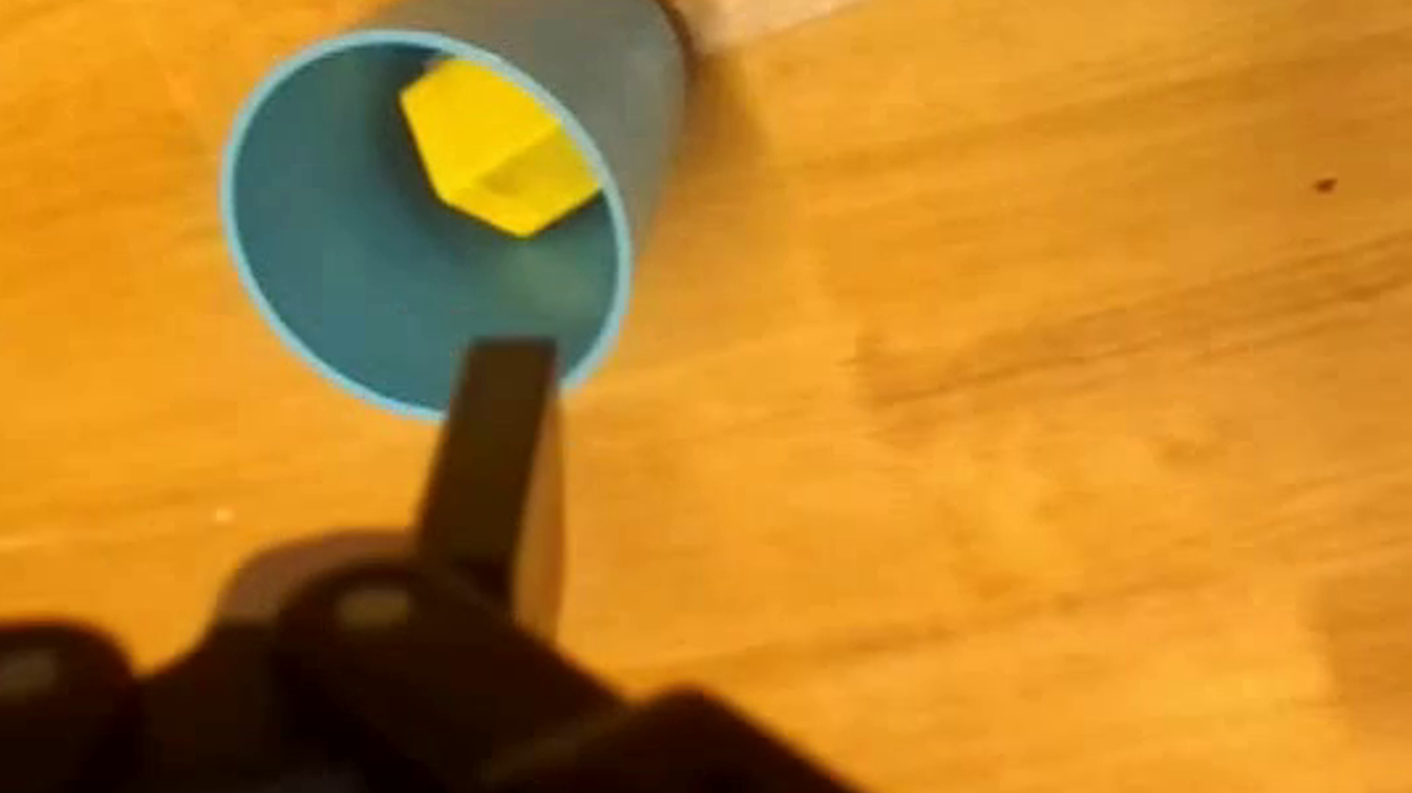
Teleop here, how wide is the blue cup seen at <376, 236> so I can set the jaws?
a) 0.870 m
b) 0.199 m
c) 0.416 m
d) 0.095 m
d
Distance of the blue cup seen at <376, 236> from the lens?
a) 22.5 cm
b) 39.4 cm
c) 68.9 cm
b
